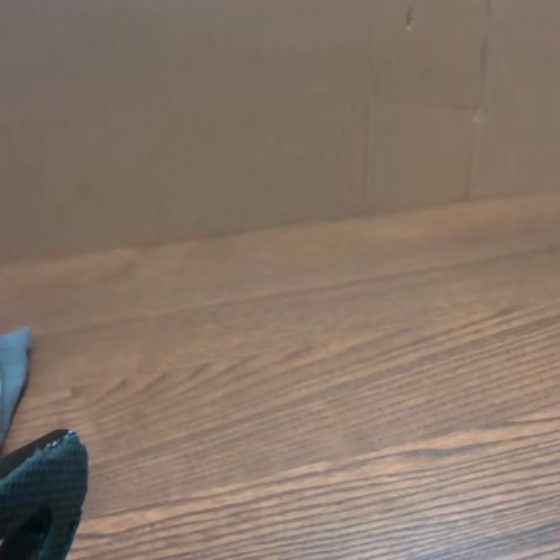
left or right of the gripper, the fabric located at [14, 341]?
Left
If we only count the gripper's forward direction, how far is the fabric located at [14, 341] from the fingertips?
26.1 centimeters
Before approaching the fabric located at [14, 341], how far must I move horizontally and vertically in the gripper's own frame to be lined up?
Left 24.7 centimeters, down 14.3 centimeters
